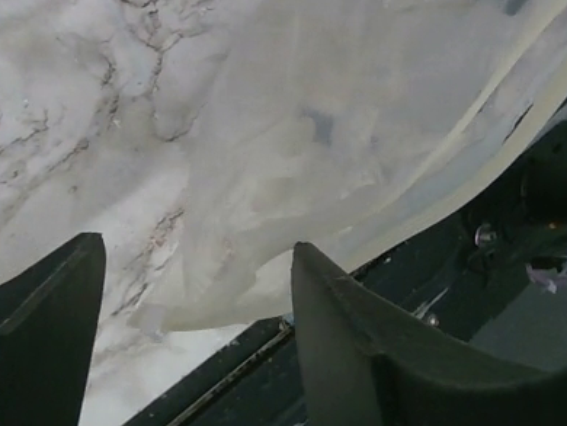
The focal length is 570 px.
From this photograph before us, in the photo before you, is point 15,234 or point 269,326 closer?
point 15,234

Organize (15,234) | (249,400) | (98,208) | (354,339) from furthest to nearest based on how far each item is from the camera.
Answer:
(249,400)
(98,208)
(15,234)
(354,339)

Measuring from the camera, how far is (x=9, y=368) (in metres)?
0.082

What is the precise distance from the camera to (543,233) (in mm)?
596

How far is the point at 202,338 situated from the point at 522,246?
347 millimetres

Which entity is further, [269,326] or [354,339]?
[269,326]

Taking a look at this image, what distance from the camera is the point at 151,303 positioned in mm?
375

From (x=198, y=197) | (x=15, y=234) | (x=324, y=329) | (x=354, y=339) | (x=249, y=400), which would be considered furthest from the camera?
(x=249, y=400)

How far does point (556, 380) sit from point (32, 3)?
0.354 m

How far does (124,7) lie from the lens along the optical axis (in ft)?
1.164

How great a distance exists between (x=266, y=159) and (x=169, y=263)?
0.341 ft

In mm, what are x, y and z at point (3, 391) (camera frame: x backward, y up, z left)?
(-79, -26, 41)

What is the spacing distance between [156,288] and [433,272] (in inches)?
10.51

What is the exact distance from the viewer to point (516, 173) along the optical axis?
22.85 inches

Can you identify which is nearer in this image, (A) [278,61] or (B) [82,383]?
(B) [82,383]

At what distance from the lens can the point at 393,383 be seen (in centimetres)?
7.1

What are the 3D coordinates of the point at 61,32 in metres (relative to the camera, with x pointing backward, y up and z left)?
(-0.332, 0.111, 0.136)

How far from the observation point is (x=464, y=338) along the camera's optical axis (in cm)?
55.2

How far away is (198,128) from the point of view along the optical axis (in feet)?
1.278

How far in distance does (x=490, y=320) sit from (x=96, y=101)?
16.69 inches

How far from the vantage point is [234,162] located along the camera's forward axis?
1.332 ft

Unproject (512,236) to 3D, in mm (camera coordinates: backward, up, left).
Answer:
(-575, -22, -218)

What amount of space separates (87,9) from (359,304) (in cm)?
31.1
